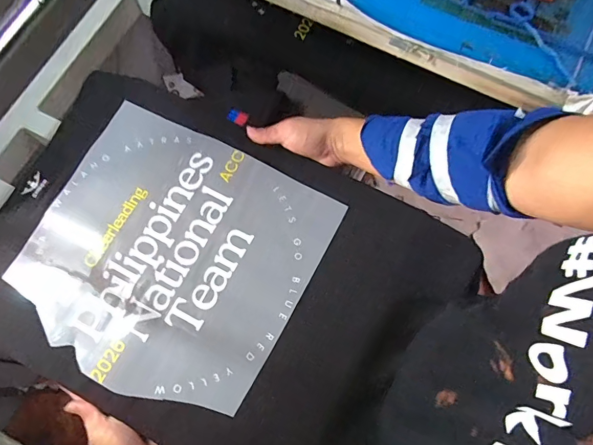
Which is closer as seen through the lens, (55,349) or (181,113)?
(55,349)

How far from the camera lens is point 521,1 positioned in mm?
511

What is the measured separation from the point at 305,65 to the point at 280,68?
45mm

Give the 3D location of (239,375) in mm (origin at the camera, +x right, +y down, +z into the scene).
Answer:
(-71, 186, 464)

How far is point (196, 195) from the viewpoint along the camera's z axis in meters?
0.541

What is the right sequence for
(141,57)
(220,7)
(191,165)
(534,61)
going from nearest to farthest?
1. (534,61)
2. (191,165)
3. (220,7)
4. (141,57)

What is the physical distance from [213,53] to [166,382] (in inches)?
21.91

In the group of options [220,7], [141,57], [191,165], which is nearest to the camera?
[191,165]

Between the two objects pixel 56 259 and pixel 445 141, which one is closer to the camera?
pixel 445 141

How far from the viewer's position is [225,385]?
1.503 ft

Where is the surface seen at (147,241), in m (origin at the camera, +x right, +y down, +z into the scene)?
(-0.198, 0.026, 0.516)

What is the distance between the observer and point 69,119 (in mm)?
586

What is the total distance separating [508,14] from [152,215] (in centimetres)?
49.0

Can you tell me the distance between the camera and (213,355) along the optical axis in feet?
1.545

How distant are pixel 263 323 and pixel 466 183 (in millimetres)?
278

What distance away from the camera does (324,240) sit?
0.528 meters

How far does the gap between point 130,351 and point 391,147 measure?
1.324 ft

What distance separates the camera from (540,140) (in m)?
0.372

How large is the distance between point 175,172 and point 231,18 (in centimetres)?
30.4

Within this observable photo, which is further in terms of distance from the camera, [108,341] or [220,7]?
[220,7]

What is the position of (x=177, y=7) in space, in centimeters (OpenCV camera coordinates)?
(-20.2, -35.4, 69.9)

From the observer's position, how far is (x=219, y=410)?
0.447 metres

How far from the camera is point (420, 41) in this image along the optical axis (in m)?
0.507
